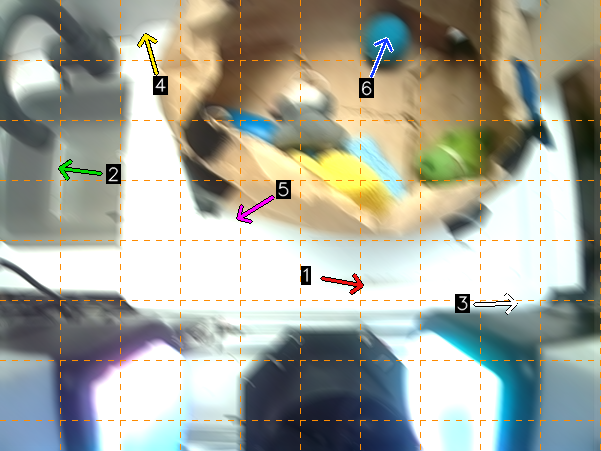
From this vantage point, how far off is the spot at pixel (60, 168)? The depth of the spot at pixel (60, 168) is 37 cm.
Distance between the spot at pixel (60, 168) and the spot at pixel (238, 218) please A straight line from the spot at pixel (60, 168) to the spot at pixel (238, 218) would be 26 cm long.
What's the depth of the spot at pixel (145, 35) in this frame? The spot at pixel (145, 35) appears at a camera distance of 31 cm.
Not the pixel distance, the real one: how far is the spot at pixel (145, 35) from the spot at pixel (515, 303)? The segment joining the spot at pixel (145, 35) and the spot at pixel (515, 303) has a length of 45 cm.
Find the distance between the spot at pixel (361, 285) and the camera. From where the picture was taken, the spot at pixel (361, 285) is about 28 cm away.
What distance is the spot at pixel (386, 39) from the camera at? From the viewpoint of this photo, the spot at pixel (386, 39) is 26 cm away.
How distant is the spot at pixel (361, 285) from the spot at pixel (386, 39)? Measured point to point, the spot at pixel (386, 39) and the spot at pixel (361, 285) are 22 cm apart.
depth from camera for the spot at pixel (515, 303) In camera coordinates, the spot at pixel (515, 303) has a depth of 27 cm.
